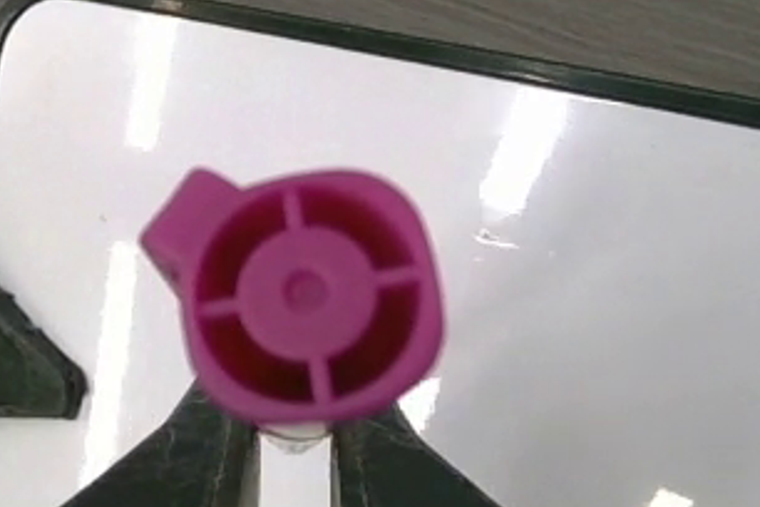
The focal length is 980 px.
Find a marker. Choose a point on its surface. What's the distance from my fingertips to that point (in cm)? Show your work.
Where the fingertips would meet: pixel (295, 378), depth ≈ 14.9 cm
Marker: pixel (306, 294), depth ≈ 6.8 cm
Ahead = object depth − fingertip depth = 6.8 − 14.9 = -8.1 cm
Right of the fingertips ≈ 0.2 cm
Down from the fingertips ≈ -1.6 cm
Distance = √(ahead² + right² + down²) = √((-8.1)² + 0.2² + (-1.6)²) = 8.3 cm
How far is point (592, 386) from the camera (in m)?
0.214
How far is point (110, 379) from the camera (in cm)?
26.7
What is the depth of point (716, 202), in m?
0.200
